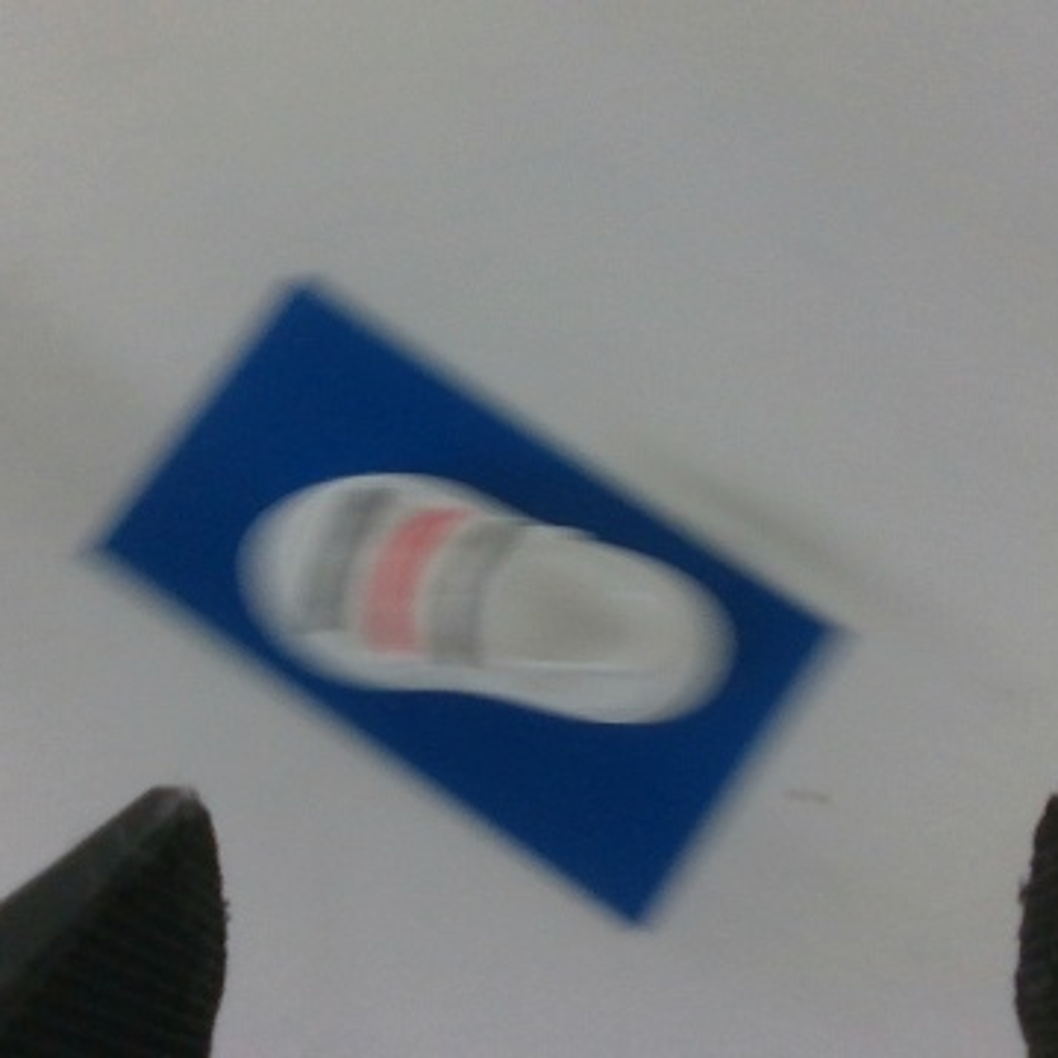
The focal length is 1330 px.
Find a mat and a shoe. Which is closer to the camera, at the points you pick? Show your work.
Mat: pixel (265, 412), depth: about 39.8 cm
Shoe: pixel (483, 601), depth: about 35.8 cm
Depths: 35.8 < 39.8
Closer: shoe
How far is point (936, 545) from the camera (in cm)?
38.6
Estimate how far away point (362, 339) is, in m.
0.40
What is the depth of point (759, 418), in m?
0.40
